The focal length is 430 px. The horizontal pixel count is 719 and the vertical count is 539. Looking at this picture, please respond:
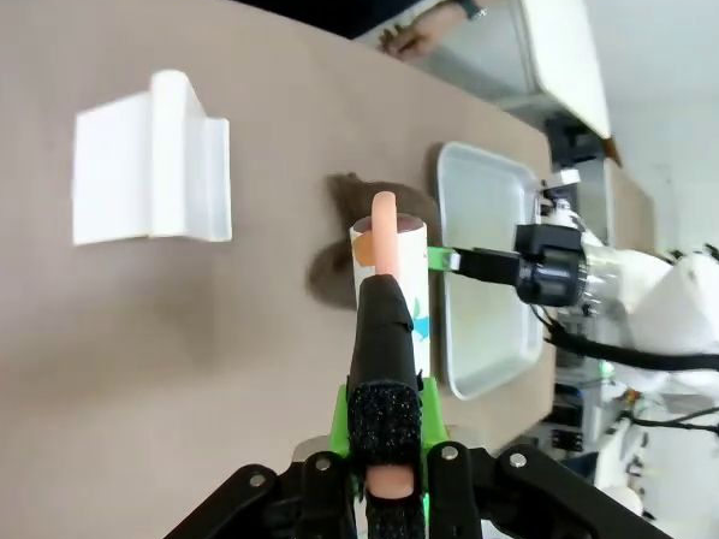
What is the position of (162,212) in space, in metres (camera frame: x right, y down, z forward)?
(-0.124, -0.037, 0.255)

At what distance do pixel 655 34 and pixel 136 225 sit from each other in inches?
127.95

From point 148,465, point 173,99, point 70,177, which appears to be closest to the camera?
point 173,99

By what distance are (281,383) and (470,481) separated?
34.7cm

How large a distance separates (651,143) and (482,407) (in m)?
3.63

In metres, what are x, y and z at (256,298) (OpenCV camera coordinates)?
(-0.098, 0.027, 0.403)

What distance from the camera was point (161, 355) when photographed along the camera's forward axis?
338 mm

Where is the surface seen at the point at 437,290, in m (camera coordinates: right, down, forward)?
(0.107, 0.029, 0.593)

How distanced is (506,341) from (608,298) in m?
0.34

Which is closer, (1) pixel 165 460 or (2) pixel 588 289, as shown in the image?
(1) pixel 165 460

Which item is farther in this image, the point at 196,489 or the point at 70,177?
the point at 196,489

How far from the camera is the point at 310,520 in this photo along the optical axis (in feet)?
0.28

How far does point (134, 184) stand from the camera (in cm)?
27.1

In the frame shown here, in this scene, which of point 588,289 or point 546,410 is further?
point 546,410

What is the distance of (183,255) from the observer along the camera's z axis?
0.35 meters

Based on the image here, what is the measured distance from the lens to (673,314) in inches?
13.19

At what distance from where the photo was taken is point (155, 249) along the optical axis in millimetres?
337

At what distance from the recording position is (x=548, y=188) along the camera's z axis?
17.48 inches

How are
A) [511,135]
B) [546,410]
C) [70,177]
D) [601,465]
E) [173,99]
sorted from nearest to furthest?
[173,99] → [70,177] → [511,135] → [546,410] → [601,465]

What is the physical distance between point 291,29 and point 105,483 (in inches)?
19.05

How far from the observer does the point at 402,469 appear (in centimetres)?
11.1

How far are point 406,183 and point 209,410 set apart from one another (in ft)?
1.20

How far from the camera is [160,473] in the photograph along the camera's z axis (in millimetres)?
327
